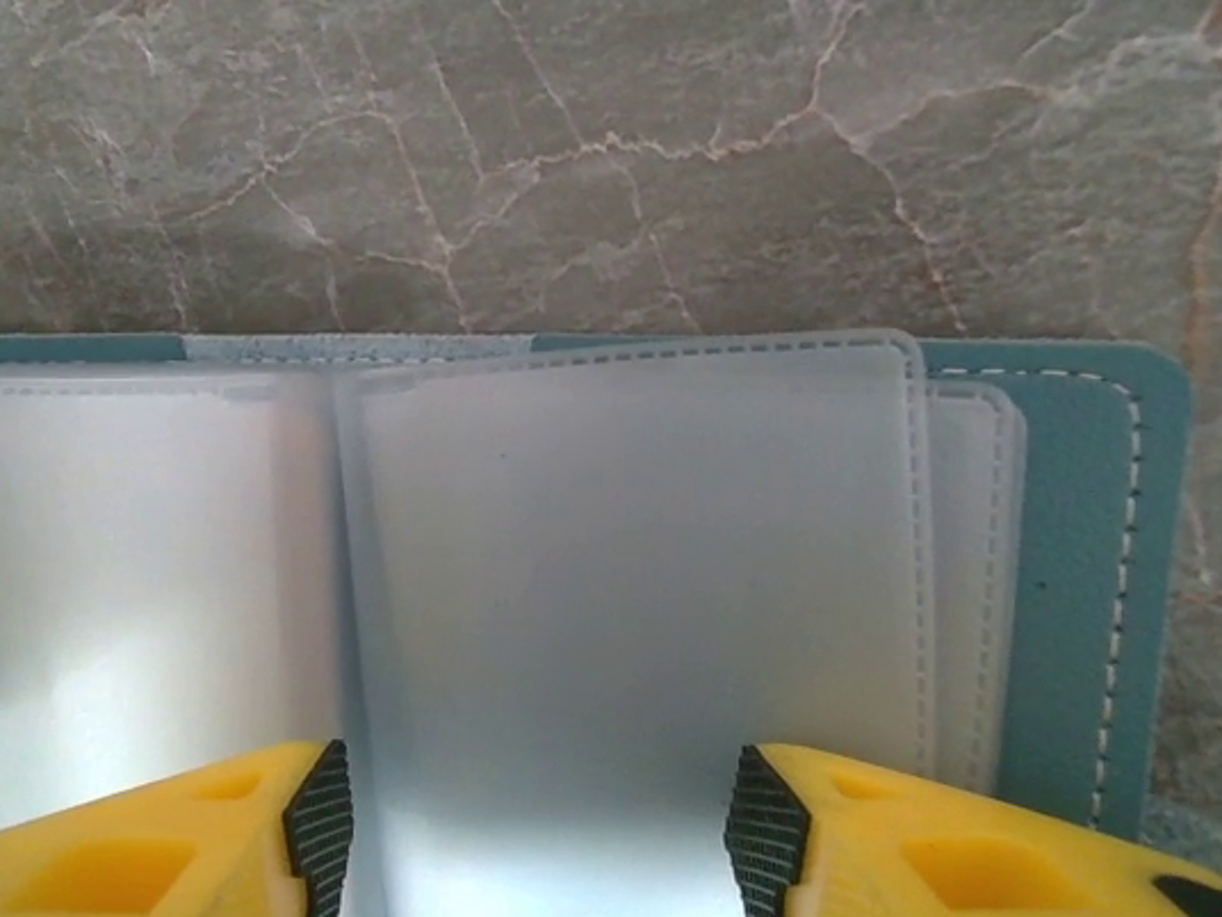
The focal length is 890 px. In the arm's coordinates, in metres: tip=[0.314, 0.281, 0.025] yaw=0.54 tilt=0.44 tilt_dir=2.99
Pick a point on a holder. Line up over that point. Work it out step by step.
Holder: at (1113, 566)
Spot straight below the gripper: (546, 779)
Error right in the picture ≈ 0.050 m
Error up in the picture ≈ 0.027 m
Picture right, in the arm's axes = (cos(yaw), sin(yaw)) = (cos(0.54), sin(0.54)) = (0.858, 0.514)
Picture up, in the arm's axes = (-sin(yaw), cos(yaw)) = (-0.514, 0.858)
Move = error right · picture right + error up · picture up = 0.050 · (0.858, 0.514) + 0.027 · (-0.514, 0.858) = (0.029, 0.049) m
New position = tip + move = (0.314, 0.281) + (0.029, 0.049) = (0.343, 0.330) m
Length of the move = √(0.029² + 0.049²) = 0.057 m
Lined up to begin with (within 0.02 m)? 0.057 ≥ 0.02, so no
